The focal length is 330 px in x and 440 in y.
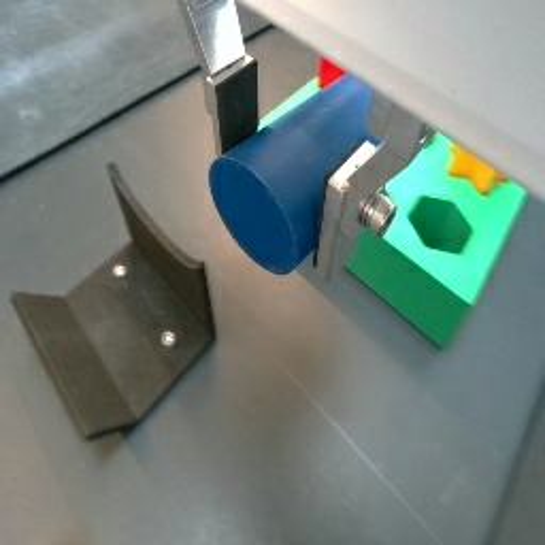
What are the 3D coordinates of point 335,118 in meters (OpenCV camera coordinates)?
(0.030, -0.050, 0.143)

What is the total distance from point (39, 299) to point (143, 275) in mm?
82

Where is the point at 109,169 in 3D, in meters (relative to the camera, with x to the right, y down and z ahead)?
(-0.129, -0.064, 0.271)

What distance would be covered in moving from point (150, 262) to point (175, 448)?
131mm

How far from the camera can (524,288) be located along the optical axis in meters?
0.304

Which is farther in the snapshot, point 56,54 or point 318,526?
point 56,54

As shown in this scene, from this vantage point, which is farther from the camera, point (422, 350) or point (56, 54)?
point (56, 54)

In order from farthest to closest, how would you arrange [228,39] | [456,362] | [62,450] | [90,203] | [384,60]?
[90,203], [456,362], [62,450], [228,39], [384,60]

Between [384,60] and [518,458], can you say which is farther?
[518,458]

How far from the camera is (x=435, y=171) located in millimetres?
307

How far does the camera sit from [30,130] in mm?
381

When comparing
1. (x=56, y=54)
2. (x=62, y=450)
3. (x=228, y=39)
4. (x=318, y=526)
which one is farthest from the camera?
(x=56, y=54)

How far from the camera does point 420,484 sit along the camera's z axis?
225 mm

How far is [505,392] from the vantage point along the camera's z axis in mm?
256

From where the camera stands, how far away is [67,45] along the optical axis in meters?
0.405

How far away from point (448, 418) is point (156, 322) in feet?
0.774

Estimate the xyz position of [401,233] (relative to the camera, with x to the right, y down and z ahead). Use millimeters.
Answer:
(109, -24, 269)

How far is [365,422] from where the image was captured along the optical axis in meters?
0.245

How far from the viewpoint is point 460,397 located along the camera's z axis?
0.836ft

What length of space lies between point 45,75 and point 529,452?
54.5 cm

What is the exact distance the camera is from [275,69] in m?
0.498

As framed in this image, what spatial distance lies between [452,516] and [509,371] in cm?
10.7

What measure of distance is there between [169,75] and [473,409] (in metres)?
0.465
